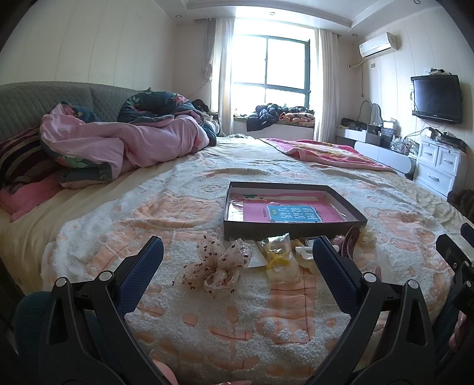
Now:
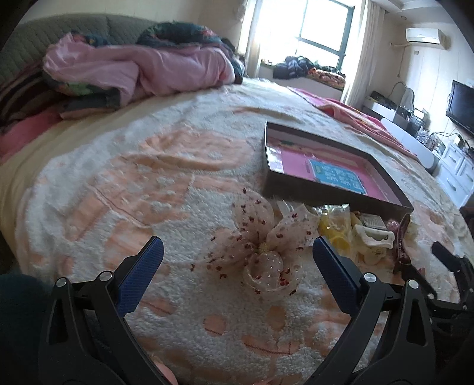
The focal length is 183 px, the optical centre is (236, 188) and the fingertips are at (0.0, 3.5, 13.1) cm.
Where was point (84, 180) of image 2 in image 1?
[97, 238]
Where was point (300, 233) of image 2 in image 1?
[239, 256]
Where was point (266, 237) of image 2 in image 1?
[217, 262]
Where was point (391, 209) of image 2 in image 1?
[340, 227]
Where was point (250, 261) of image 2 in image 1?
[208, 277]
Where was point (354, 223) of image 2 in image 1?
[295, 246]
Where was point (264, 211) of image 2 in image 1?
[218, 247]
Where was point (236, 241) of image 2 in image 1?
[199, 266]
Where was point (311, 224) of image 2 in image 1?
[247, 250]
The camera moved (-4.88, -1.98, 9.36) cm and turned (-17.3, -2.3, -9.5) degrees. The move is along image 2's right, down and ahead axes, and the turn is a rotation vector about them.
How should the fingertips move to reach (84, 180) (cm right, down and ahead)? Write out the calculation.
Match in image 1: (97, 238)
Lens distortion: too large to triangulate
Depth: about 18.2 cm
Right of the camera: about -20.3 cm
Down from the camera: about -1.1 cm
From the fingertips = (right, down, depth) - fingertips = (-20.3, -1.1, 18.2) - (0.0, 3.5, 13.1) = (-20.3, -4.6, 5.1) cm
If I closed now, would that point be between the fingertips? no
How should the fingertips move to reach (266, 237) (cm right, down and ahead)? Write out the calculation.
Match in image 1: (217, 262)
Lens distortion: too large to triangulate
Depth: about 14.5 cm
Right of the camera: about 2.5 cm
Down from the camera: about 4.0 cm
From the fingertips = (right, down, depth) - fingertips = (2.5, 4.0, 14.5) - (0.0, 3.5, 13.1) = (2.5, 0.5, 1.4) cm
If I closed now, would that point be between the fingertips? maybe
